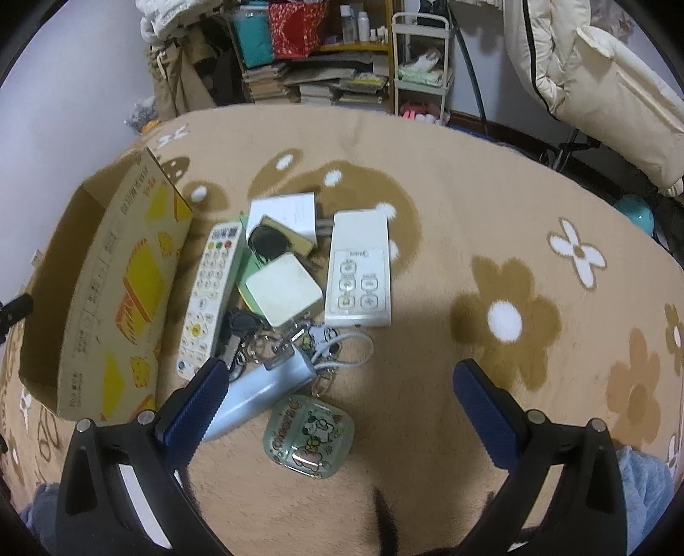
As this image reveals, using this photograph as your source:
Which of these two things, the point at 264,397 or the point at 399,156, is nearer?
the point at 264,397

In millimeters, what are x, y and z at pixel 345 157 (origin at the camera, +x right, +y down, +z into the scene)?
(6, -150, 289)

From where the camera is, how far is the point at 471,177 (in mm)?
261

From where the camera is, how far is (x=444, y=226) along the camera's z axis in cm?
22.7

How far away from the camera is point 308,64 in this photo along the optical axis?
0.831 m

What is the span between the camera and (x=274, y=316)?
0.182m

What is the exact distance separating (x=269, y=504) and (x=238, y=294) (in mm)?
178

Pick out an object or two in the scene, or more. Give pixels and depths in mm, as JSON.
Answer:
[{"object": "cartoon tin", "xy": [309, 431], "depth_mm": 145}, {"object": "cardboard box", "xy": [124, 295], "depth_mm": 160}, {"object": "white remote", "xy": [358, 268], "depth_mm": 203}]

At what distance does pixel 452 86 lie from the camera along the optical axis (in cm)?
85.6

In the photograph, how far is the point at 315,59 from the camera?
2.520ft

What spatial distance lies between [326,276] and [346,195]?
0.091 metres

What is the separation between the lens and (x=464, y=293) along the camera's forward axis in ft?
0.642

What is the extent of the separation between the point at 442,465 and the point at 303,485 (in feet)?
0.319

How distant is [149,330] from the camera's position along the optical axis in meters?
0.188

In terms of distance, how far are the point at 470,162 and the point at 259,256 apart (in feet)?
0.888

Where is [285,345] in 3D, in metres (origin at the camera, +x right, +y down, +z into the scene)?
(-0.040, 0.045, 0.187)

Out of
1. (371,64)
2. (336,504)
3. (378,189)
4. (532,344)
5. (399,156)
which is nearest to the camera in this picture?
(336,504)

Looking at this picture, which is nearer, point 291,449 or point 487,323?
point 291,449
